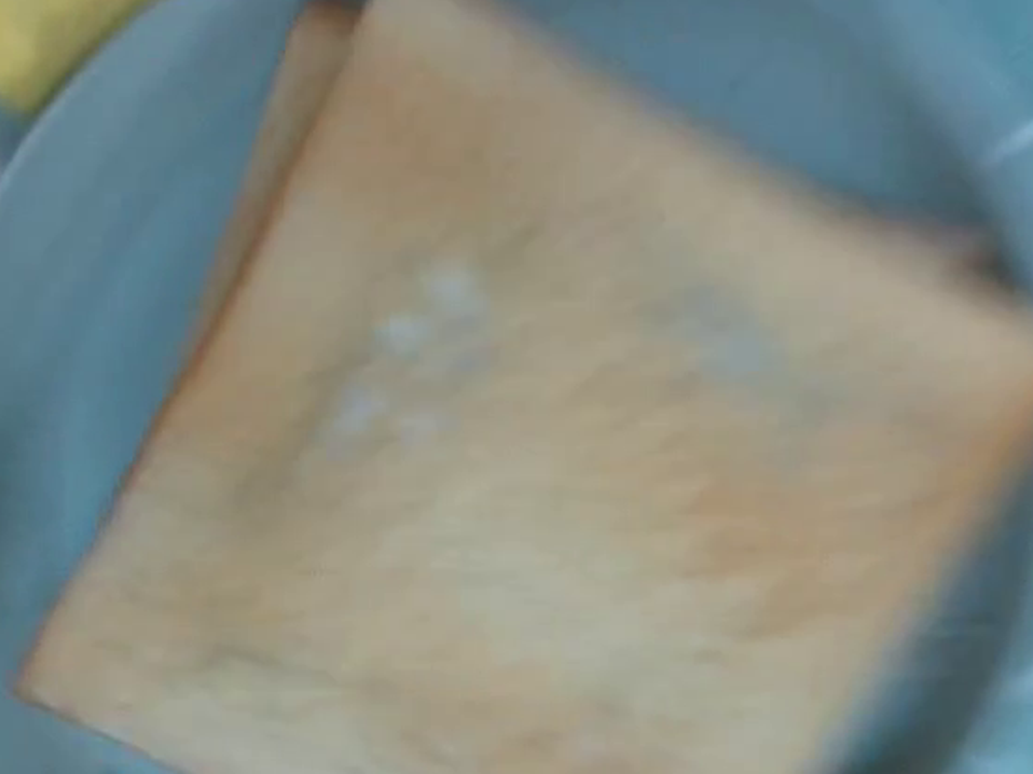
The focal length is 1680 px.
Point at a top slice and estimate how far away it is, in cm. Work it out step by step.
Position in the image: (595, 439)
Edge pixels: (221, 324), (882, 669)
Size in the image = √((882 − 221)² + (669 − 324)²) = 746 px
True size ≈ 11.4 cm
Depth = focal length × true size ÷ size in the image = 1680 × 11.4 ÷ 746 = 25.7 cm
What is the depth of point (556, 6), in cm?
29.0
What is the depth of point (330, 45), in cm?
26.9
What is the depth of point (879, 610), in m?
0.257
